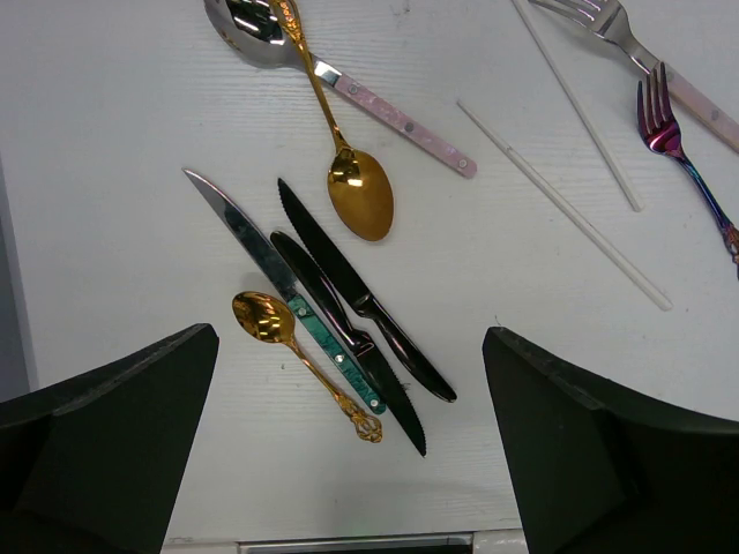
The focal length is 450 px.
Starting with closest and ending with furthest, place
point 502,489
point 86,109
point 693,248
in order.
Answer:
point 86,109 < point 693,248 < point 502,489

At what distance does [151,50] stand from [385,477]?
366 mm

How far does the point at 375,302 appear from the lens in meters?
0.344

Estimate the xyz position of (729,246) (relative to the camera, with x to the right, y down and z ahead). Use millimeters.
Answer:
(281, -29, 345)

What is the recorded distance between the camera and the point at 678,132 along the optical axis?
318 millimetres

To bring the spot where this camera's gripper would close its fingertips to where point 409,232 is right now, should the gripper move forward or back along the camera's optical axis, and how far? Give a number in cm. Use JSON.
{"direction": "forward", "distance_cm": 18.6}

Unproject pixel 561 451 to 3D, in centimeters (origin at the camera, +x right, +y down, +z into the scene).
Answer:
(4.0, 3.4, 9.1)

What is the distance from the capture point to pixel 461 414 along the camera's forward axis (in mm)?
366

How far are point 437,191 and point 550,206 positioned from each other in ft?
0.283

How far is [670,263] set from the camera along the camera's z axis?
348 mm

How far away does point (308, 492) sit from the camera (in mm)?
375

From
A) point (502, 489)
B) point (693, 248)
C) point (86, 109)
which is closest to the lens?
point (86, 109)

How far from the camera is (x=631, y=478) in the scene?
6.7 cm

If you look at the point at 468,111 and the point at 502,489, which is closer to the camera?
the point at 468,111

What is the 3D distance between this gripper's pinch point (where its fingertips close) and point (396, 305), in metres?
0.199

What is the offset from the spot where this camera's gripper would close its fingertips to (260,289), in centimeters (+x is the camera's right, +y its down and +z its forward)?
(-7.3, -1.3, 19.0)

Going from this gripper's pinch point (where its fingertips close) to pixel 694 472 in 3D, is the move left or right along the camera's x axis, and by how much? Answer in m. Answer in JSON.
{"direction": "right", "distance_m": 0.046}

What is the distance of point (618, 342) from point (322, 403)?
9.51 inches

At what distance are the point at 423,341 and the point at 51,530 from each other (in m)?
0.295

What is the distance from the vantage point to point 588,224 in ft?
1.109

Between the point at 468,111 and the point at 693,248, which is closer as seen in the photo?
the point at 468,111

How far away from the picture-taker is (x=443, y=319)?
1.148 ft

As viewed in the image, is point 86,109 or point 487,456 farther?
point 487,456

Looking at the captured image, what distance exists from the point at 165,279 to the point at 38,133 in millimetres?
132

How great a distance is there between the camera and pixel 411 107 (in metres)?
0.318

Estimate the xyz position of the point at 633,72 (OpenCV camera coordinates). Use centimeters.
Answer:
(19.2, -15.2, 31.9)

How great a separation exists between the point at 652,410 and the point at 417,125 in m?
0.273
